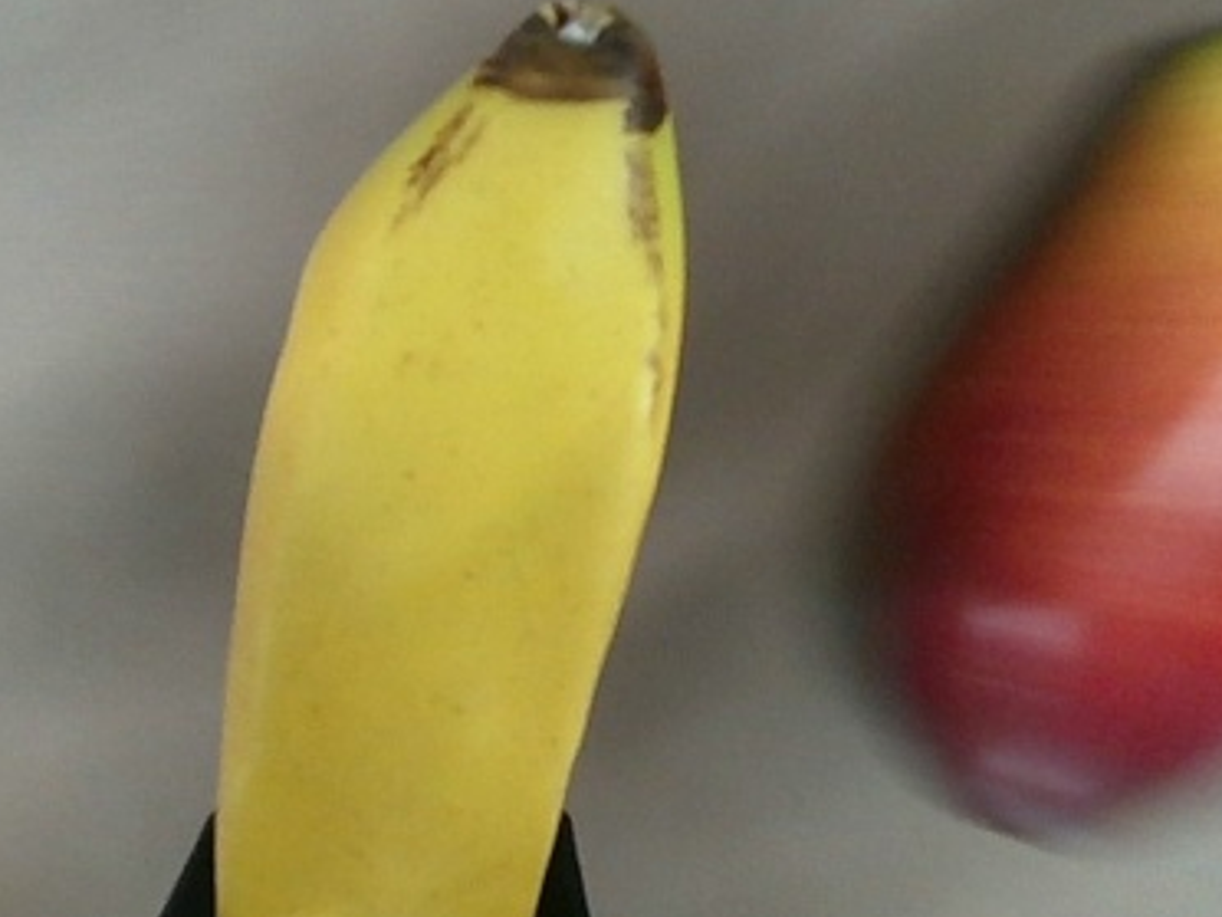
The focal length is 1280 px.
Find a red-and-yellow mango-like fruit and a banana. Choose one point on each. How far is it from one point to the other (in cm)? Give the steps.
Red-and-yellow mango-like fruit: pixel (1171, 484), depth ≈ 15.7 cm
Banana: pixel (477, 369), depth ≈ 10.4 cm
Difference in the image plane ≈ 8.7 cm
Depth difference = 15.7 − 10.4 = 5.3 cm
Straight-line distance = √(difference in the image plane² + depth difference²) = √(8.7² + 5.3²) = 10.2 cm
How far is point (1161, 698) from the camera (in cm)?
16.6
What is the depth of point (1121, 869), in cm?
26.0
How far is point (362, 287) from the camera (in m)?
0.107
